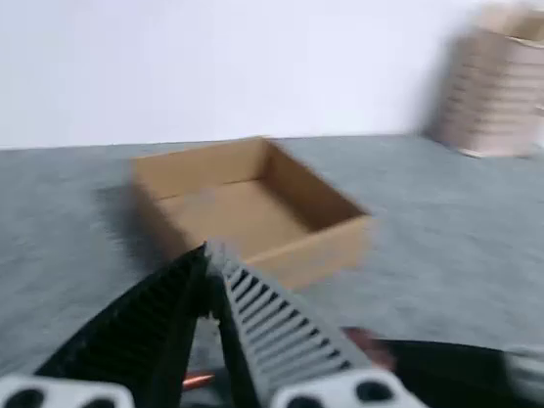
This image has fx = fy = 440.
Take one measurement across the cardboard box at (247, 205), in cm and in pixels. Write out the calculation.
Real span ≈ 20.2 cm
Endpoints: (134, 177), (365, 235)
Span in pixels = √((365 − 134)² + (235 − 177)²) = 238 px
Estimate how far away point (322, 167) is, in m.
0.539
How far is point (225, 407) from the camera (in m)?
0.256
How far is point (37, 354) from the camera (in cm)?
27.5
